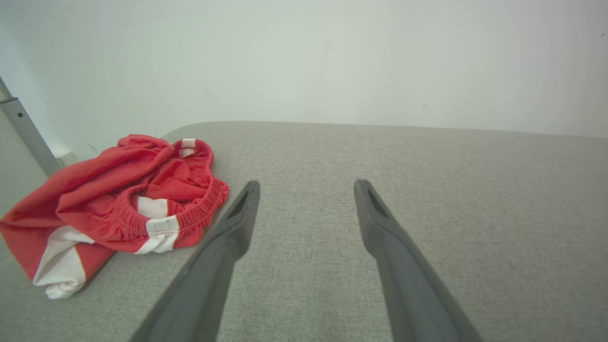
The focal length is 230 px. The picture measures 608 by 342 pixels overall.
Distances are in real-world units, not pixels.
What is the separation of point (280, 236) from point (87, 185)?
0.615 feet

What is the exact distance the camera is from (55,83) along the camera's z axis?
647 mm

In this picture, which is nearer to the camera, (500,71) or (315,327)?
(315,327)

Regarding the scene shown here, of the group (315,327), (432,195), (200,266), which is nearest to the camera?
(200,266)

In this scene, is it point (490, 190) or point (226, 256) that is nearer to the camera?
point (226, 256)

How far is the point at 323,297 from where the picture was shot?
18.2cm

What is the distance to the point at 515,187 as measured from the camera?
0.271 m

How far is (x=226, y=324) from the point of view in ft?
0.547

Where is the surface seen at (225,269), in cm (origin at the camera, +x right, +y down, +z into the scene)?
(-2.6, 2.9, 7.4)

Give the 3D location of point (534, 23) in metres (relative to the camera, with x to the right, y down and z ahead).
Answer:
(0.523, -0.359, 0.489)

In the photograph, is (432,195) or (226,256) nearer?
(226,256)

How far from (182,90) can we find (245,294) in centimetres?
64.2

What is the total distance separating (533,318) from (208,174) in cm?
32.4

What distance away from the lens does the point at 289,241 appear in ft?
0.726

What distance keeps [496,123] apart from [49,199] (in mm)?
884

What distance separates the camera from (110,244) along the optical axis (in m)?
0.190

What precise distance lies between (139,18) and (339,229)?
28.16 inches

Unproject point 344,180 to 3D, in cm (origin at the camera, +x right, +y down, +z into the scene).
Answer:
(4.9, -0.1, 29.0)

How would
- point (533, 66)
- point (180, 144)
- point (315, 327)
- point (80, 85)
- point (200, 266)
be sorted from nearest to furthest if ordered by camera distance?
point (200, 266) < point (315, 327) < point (180, 144) < point (533, 66) < point (80, 85)

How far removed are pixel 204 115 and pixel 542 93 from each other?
36.17 inches

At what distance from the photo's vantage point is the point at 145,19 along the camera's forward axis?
0.549 meters

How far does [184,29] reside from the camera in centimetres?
55.6

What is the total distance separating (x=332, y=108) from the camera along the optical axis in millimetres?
634
